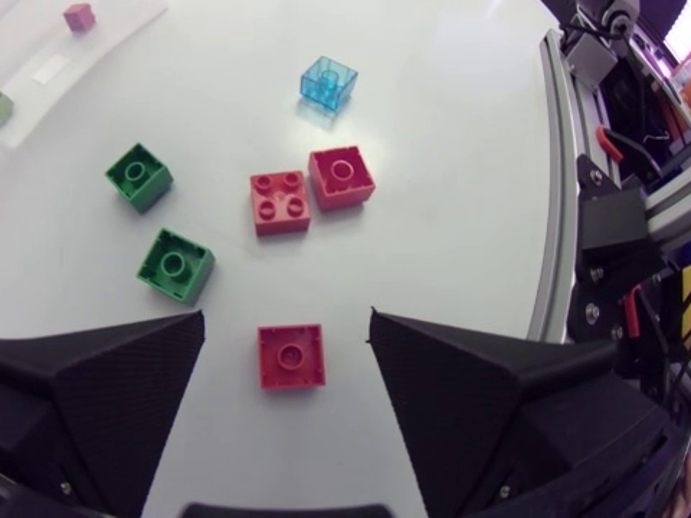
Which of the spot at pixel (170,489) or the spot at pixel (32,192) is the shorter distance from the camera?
spot at pixel (170,489)
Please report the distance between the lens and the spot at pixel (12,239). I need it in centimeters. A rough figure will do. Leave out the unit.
15
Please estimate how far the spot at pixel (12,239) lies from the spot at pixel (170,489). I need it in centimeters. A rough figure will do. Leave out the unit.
21
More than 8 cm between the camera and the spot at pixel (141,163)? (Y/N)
Y.
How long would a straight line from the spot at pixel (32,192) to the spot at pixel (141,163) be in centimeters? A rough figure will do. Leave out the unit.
11
